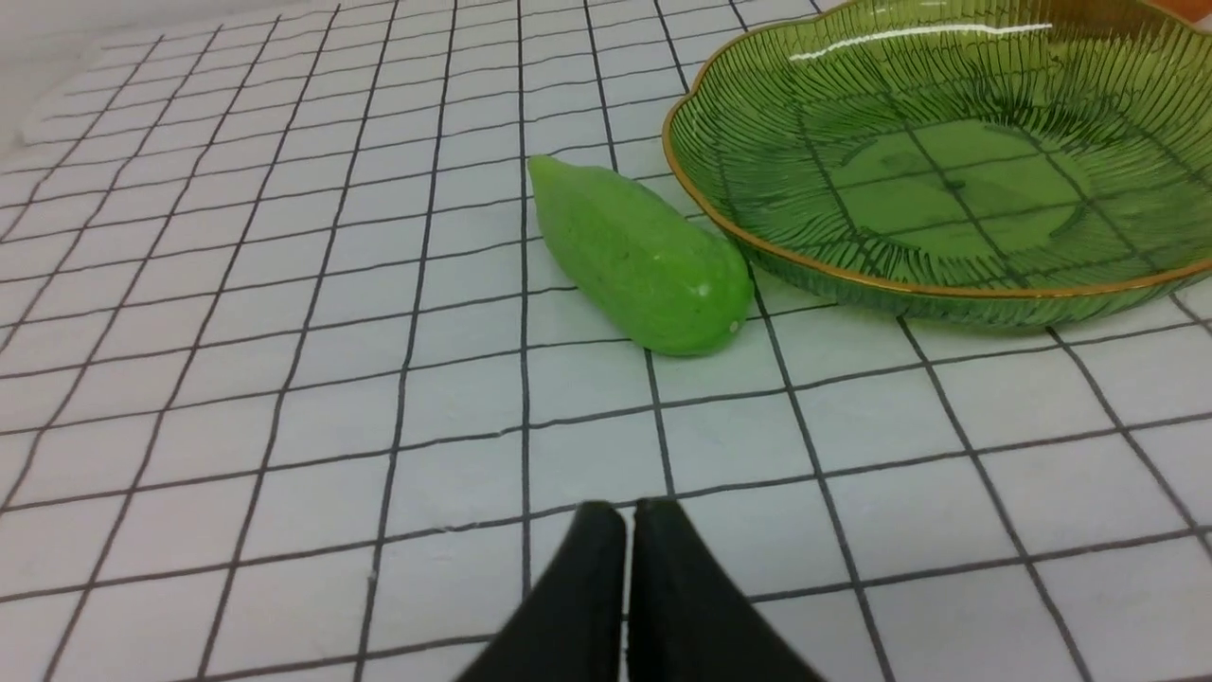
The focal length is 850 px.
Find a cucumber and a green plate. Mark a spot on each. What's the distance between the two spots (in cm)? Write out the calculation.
Cucumber: pixel (658, 271), depth ≈ 30.1 cm
Green plate: pixel (940, 152), depth ≈ 40.4 cm
Offset across the image ≈ 15.3 cm
Depth offset = 40.4 - 30.1 = 10.3 cm
Straight-line distance = √(offset across the image² + depth offset²) = √(15.3² + 10.3²) = 18.4 cm
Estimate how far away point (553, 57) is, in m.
0.548
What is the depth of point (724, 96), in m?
0.420
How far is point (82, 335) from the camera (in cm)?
38.3
